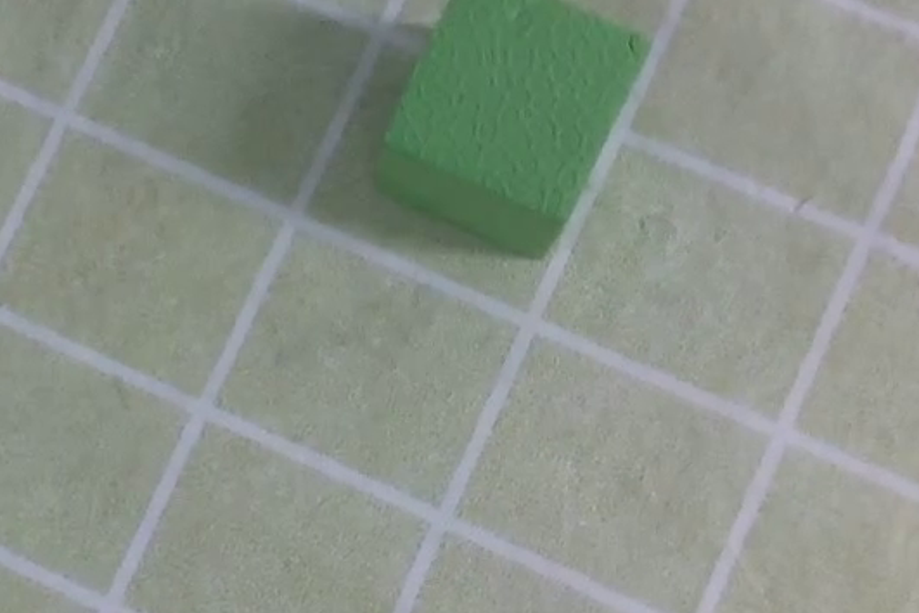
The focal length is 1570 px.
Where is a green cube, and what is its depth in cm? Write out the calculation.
Pixel: (523, 80)
Edges: (456, 225), (558, 0)
Size in the image = √((558 − 456)² + (225 − 0)²) = 247 px
True size ≈ 4.4 cm
Depth = focal length × true size / size in the image = 1570 × 4.4 / 247 = 28.0 cm
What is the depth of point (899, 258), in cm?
29.5
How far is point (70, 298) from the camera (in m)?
0.30
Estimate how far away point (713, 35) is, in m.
0.30
